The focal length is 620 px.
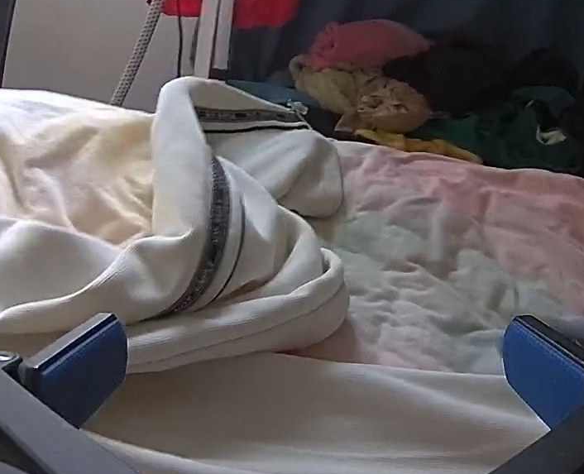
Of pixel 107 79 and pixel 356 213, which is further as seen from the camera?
pixel 107 79

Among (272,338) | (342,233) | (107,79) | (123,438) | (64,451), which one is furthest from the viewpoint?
(107,79)

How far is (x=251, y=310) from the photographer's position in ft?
1.26

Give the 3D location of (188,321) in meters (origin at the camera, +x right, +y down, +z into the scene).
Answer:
(-0.061, 0.050, 0.358)

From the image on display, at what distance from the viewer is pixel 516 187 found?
69.7 cm

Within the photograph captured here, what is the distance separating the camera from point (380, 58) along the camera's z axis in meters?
1.54

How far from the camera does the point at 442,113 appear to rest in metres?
1.42

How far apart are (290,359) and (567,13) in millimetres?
1691

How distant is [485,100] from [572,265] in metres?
0.93

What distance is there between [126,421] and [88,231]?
0.684 ft

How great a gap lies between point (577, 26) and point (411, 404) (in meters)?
1.68

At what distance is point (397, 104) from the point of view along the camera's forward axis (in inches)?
54.12

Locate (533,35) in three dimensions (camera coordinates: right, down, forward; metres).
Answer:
(0.727, -0.595, 1.694)

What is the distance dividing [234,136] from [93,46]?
1.30m

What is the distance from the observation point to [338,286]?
1.471 feet

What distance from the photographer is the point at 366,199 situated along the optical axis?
63.2cm

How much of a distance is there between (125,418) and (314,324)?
0.15 metres

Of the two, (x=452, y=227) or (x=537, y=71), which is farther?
(x=537, y=71)

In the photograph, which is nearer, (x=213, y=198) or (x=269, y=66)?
(x=213, y=198)

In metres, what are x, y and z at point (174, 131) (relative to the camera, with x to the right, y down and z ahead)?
(-0.093, -0.082, 0.474)

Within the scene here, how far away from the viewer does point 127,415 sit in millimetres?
340

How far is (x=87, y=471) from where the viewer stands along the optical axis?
0.231 ft

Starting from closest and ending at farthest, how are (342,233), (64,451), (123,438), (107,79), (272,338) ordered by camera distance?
(64,451)
(123,438)
(272,338)
(342,233)
(107,79)
